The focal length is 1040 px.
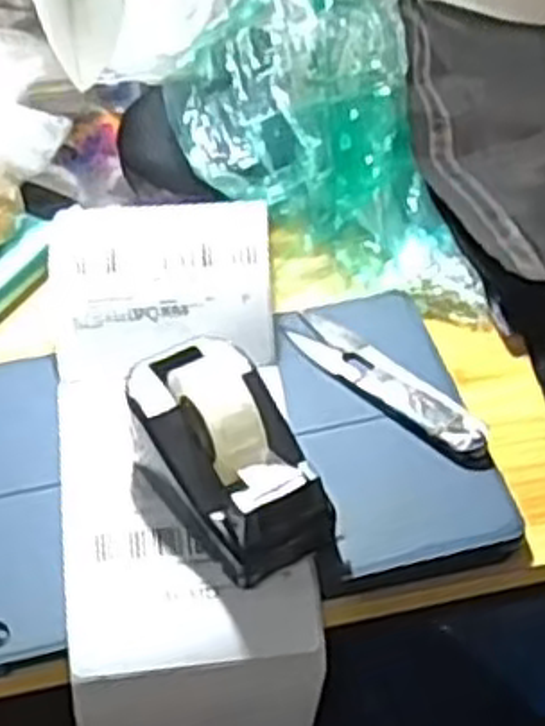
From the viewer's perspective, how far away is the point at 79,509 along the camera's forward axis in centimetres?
44.6

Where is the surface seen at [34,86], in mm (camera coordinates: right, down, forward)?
(-120, -137, 561)

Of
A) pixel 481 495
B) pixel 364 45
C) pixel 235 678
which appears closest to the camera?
pixel 235 678

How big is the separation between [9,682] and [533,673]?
1.344 ft

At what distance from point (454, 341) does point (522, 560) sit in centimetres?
13.4

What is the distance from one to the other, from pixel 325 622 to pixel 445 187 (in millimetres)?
260

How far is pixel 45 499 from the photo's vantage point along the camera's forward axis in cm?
45.1

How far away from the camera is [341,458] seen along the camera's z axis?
46.6 cm

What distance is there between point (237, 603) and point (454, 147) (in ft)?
1.009

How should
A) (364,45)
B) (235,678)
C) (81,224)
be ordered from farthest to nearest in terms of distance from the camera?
1. (364,45)
2. (81,224)
3. (235,678)

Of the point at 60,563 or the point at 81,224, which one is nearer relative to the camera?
the point at 60,563

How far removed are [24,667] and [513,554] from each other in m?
0.212

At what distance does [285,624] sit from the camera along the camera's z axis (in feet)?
1.372

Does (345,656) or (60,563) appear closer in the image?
(60,563)

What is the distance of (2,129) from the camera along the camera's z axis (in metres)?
0.527

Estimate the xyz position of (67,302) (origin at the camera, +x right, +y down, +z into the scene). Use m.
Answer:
(-0.096, -0.027, 0.505)

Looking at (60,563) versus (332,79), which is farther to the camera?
(332,79)

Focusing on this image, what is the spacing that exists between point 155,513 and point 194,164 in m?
0.200

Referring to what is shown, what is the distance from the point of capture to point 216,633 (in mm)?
412

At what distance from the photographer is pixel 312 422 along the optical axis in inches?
18.84

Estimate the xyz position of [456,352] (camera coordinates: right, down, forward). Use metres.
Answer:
(0.094, -0.005, 0.537)

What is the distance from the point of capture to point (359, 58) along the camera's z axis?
1.912 feet

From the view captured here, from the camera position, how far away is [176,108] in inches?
21.99
